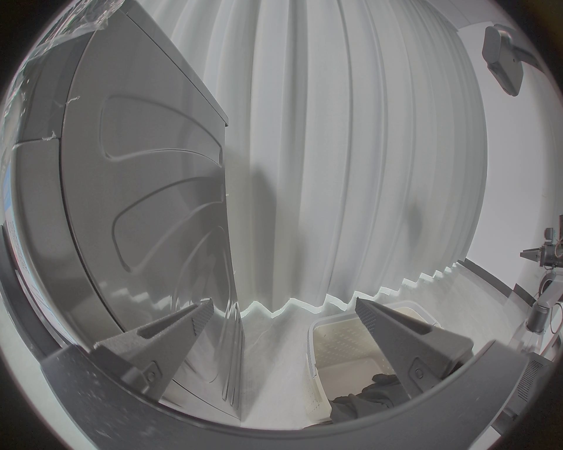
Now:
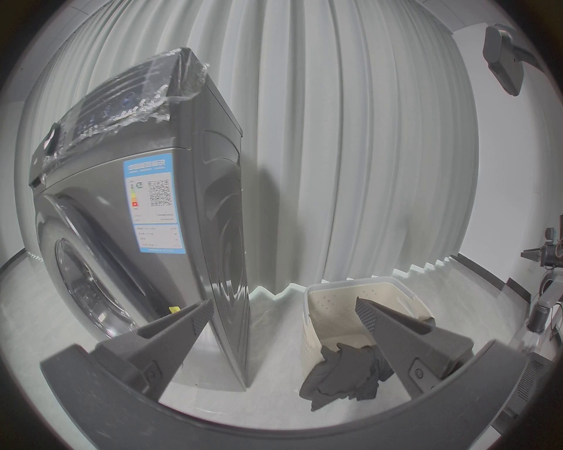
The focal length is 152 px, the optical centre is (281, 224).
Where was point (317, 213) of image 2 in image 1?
[322, 220]
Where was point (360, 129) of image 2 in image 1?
[372, 122]
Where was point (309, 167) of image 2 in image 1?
[312, 166]
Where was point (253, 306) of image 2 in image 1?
[247, 326]
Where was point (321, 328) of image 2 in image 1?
[326, 358]
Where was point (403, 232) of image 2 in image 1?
[416, 239]
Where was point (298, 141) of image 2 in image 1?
[299, 134]
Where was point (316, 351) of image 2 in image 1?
[323, 410]
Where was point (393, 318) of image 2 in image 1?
on the gripper
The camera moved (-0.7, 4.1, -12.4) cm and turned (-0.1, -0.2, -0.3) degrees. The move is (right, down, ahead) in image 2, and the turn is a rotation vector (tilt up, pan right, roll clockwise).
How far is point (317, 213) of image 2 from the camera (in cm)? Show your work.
In image 1: (322, 220)
Lens distortion: small
With the camera's turn undone = (322, 220) rotated by (0.1, 0.2, 0.3) degrees = (323, 220)
Disparity in y = 220 − 213 = 7 px, too small to triangulate
Depth by eye ≈ 74.6 cm
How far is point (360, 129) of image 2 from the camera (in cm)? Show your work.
In image 1: (372, 122)
Lens distortion: too large to triangulate
Depth by eye ≈ 62.1 cm
